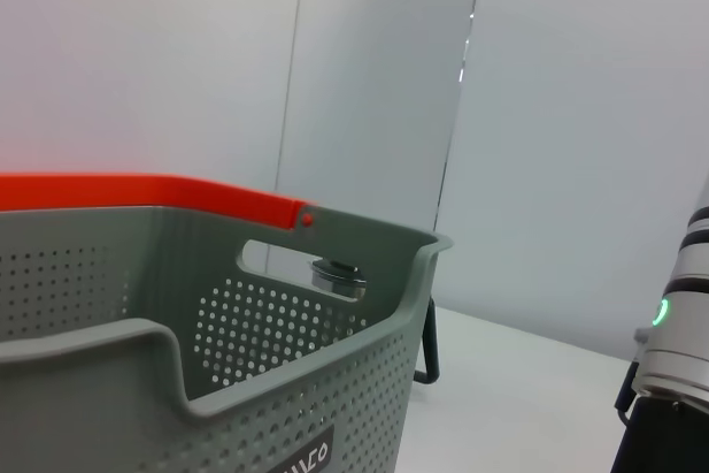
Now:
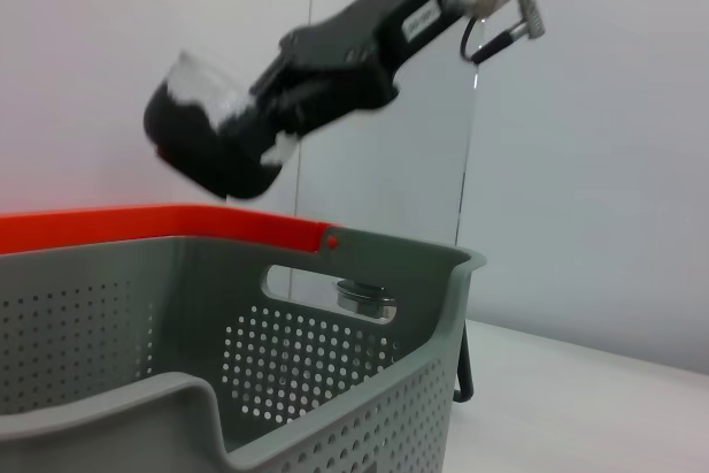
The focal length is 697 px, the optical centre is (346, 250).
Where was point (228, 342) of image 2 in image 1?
[201, 313]
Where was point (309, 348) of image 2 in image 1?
[280, 321]
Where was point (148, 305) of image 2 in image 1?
[124, 272]
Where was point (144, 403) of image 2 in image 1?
[111, 343]
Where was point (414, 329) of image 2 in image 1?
[381, 307]
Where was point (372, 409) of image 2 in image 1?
[332, 373]
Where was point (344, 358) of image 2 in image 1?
[313, 333]
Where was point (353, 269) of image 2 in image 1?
[326, 247]
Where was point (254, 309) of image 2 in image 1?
[228, 281]
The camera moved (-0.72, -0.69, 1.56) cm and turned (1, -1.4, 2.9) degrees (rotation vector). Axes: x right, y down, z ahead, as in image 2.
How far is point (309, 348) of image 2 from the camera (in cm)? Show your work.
Same point in image 1: (280, 321)
Lens distortion: small
Corrected for the turn = (280, 321) rotated by (-1, 1.4, -2.9) degrees = (301, 336)
Disparity in y = 336 - 348 = -12 px
Pixels from centre = 336 - 250 = 86 px
Depth = (focal length * move down - pixels from centre * move ahead) / disparity = (697 * (-0.69) - 86 * 1.56) / (-12) = (-480.93 - 134.16) / (-12) = -615.09 / (-12) = 51.3 cm
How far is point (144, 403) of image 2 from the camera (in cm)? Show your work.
Same point in image 1: (111, 343)
Lens distortion: small
Corrected for the turn = (111, 343) rotated by (-1, 1.4, -2.9) degrees = (134, 366)
Disparity in y = 366 - 403 = -37 px
Pixels from centre = 366 - 250 = 116 px
Depth = (focal length * move down - pixels from centre * move ahead) / disparity = (697 * (-0.69) - 116 * 1.56) / (-37) = (-480.93 - 180.96) / (-37) = -661.89 / (-37) = 17.9 cm
